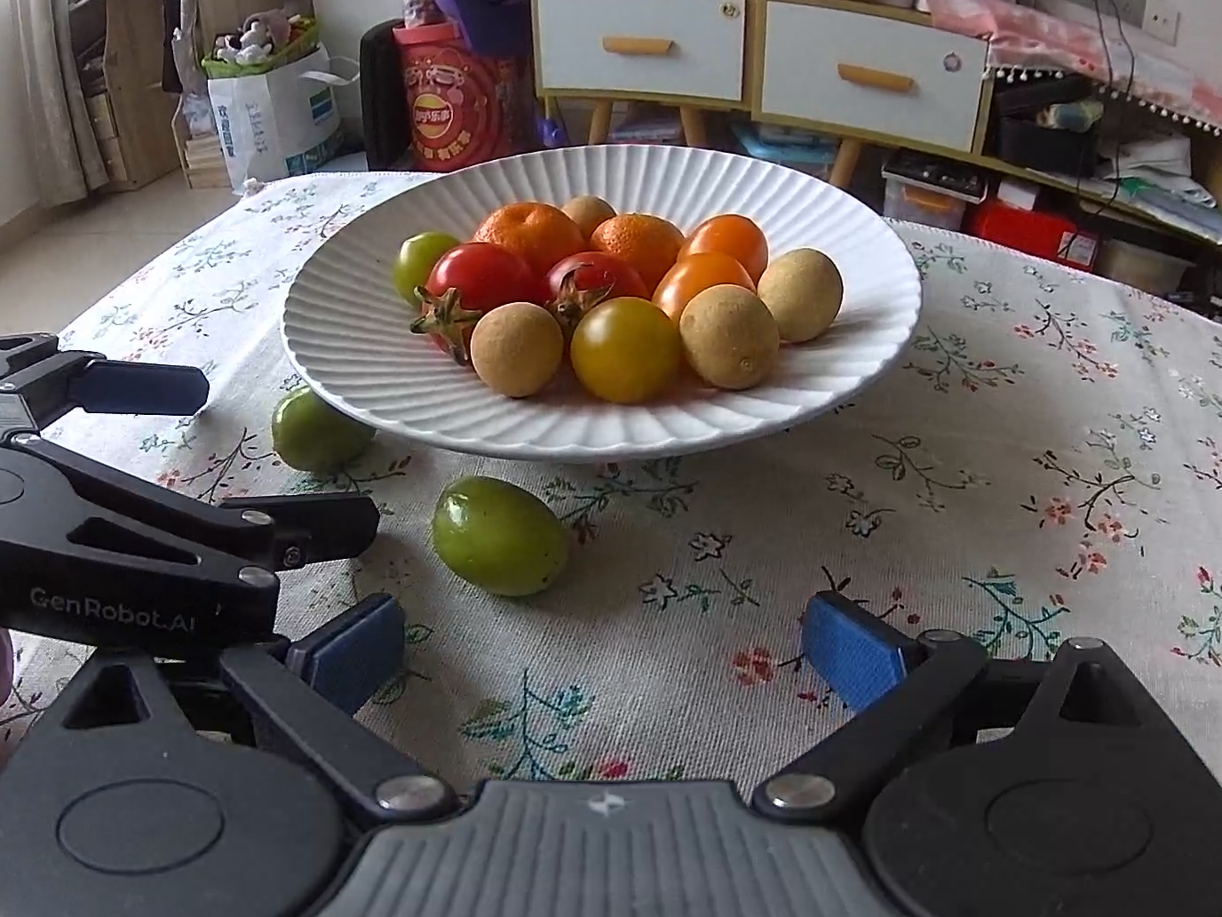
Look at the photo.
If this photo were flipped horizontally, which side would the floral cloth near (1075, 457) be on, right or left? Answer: left
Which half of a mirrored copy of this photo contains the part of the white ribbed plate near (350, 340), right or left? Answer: right
